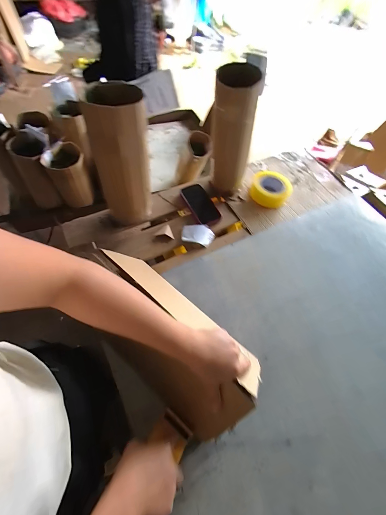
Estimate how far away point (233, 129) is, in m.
0.618
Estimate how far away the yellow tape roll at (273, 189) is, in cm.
78.9
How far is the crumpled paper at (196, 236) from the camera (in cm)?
69.5
